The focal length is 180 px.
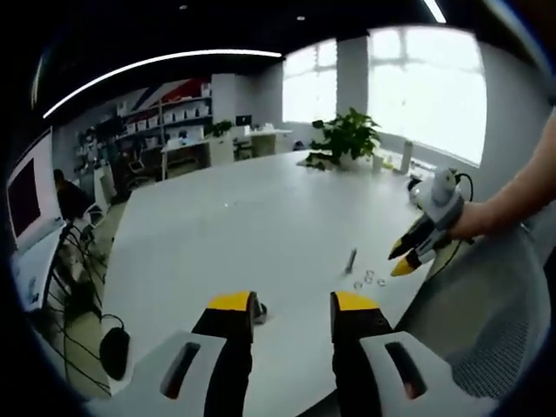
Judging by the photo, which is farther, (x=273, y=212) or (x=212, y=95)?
(x=212, y=95)

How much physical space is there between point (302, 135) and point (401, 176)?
3103mm

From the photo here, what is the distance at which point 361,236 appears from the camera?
0.48m

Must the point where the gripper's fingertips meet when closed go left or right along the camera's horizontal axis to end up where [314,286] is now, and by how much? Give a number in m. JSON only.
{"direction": "right", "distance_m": 0.051}

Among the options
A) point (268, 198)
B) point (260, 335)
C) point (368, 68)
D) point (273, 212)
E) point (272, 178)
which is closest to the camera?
point (260, 335)

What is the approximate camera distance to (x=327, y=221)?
54.7cm

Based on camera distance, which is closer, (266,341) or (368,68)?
(266,341)

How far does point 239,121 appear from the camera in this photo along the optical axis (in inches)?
134.40

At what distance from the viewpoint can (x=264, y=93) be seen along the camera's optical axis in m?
4.33

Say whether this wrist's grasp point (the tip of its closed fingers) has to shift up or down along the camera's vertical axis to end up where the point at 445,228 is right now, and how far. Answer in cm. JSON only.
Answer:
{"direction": "up", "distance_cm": 2.4}

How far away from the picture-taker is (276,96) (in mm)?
3990

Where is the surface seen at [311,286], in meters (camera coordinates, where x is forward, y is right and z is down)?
(0.343, 0.043, 0.148)

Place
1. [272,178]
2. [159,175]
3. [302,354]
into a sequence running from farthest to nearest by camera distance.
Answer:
1. [159,175]
2. [272,178]
3. [302,354]

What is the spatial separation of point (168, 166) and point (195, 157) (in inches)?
30.66

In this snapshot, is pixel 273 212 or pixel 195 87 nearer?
pixel 273 212

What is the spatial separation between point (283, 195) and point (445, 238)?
0.57 meters

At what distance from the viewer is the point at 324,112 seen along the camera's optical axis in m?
3.08

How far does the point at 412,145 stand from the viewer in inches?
38.44

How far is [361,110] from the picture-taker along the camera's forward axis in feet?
7.51

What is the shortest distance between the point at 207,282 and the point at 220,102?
5448 millimetres

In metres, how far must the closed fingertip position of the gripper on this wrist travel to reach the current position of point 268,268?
0.27

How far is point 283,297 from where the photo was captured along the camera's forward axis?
0.32m

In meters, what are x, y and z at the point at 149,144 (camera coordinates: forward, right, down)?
(3.610, -3.740, -1.783)

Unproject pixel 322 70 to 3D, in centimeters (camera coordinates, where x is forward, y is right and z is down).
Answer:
(271.7, 62.6, -268.4)

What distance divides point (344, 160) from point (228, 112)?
15.908ft

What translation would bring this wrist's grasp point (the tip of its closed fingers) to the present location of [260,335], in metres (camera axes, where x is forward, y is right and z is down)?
(0.123, -0.046, 0.152)

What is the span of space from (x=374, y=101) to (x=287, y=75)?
7.928 ft
